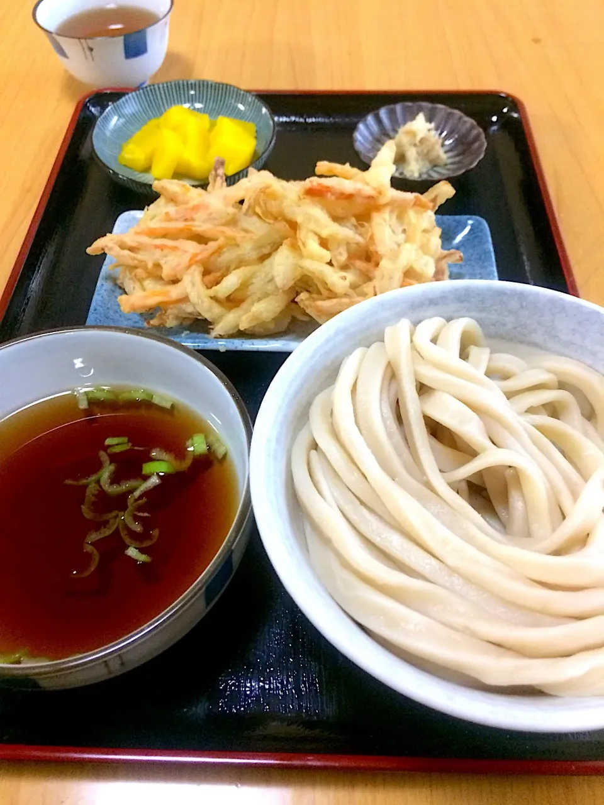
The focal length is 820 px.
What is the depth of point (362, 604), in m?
0.293
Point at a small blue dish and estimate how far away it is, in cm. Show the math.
Pixel: (162, 101)
Endpoints: (92, 137), (268, 108)
Apparent size = √((268 − 92)² + (137 − 108)²) = 178 px
Real size ≈ 12.0 cm
Depth = focal length × real size ÷ apparent size = 820 × 12.0 ÷ 178 = 55.3 cm
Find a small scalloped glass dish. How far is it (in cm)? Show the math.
Pixel: (445, 125)
Endpoints: (357, 126), (485, 146)
Apparent size = √((485 − 357)² + (146 − 126)²) = 130 px
Real size ≈ 8.4 cm
Depth = focal length × real size ÷ apparent size = 820 × 8.4 ÷ 130 = 53.0 cm
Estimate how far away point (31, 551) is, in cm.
36.3
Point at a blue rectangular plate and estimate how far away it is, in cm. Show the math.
Pixel: (282, 342)
Endpoints: (86, 322), (492, 255)
Apparent size = √((492 − 86)² + (322 − 255)²) = 411 px
Real size ≈ 23.4 cm
Depth = focal length × real size ÷ apparent size = 820 × 23.4 ÷ 411 = 46.7 cm
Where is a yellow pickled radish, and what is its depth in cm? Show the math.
Pixel: (189, 144)
Endpoints: (121, 149), (255, 139)
Apparent size = √((255 − 121)² + (149 − 139)²) = 134 px
Real size ≈ 8.5 cm
Depth = focal length × real size ÷ apparent size = 820 × 8.5 ÷ 134 = 52.0 cm
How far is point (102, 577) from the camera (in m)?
0.355
